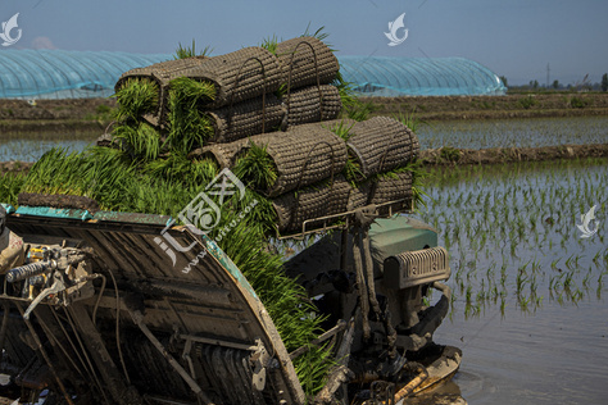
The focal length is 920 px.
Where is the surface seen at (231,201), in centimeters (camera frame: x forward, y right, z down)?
(411, -32, 0)

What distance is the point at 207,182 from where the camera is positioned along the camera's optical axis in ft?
13.8

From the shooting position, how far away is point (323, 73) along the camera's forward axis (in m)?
4.92

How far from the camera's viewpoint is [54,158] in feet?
13.3

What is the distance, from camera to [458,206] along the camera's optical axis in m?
12.4

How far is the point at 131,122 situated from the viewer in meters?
4.47

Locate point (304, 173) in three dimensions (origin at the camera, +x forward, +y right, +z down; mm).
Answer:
(4388, 1, -136)

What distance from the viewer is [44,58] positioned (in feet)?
109

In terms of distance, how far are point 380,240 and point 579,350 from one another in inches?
81.7

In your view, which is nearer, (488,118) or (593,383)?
(593,383)

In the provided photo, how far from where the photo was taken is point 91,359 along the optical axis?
4114 mm

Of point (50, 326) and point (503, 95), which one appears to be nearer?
point (50, 326)

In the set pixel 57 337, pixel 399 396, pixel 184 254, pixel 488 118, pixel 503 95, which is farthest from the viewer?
pixel 503 95

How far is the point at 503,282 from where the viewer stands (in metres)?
8.40

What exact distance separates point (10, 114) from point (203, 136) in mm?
21083

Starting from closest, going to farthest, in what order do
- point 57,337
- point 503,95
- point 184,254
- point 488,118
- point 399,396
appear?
point 184,254
point 57,337
point 399,396
point 488,118
point 503,95

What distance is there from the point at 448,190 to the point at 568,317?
22.4 ft

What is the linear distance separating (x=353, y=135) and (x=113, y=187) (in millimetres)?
1392

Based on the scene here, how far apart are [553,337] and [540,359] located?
62 centimetres

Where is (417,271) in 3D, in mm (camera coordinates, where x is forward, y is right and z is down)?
(5188, 623, 381)

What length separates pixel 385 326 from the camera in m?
4.97

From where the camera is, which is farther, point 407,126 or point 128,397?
point 407,126

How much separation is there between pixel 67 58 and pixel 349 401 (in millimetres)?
31235
